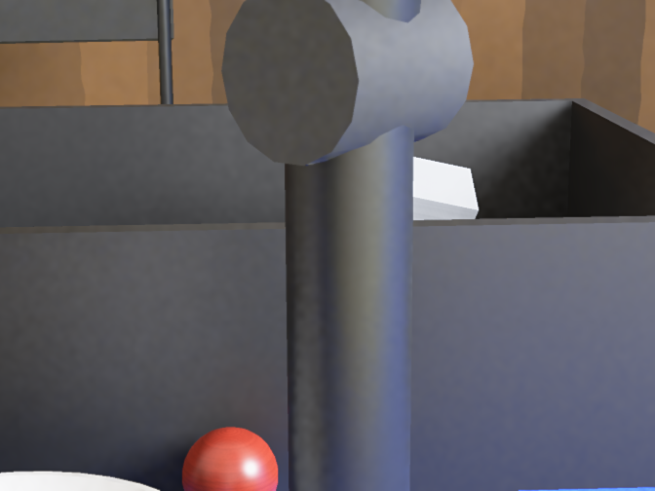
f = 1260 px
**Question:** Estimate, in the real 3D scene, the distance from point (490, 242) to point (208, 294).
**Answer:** Best guess: 12.0 cm.

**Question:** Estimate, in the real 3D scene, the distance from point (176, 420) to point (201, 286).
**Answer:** Best guess: 6.0 cm.

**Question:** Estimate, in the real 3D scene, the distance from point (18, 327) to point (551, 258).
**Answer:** Best guess: 22.5 cm.

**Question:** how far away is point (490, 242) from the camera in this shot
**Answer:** The depth is 52.6 cm.

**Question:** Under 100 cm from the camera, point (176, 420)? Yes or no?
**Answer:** Yes.

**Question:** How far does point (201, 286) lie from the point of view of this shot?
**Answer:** The camera is 52.4 cm from point (201, 286).

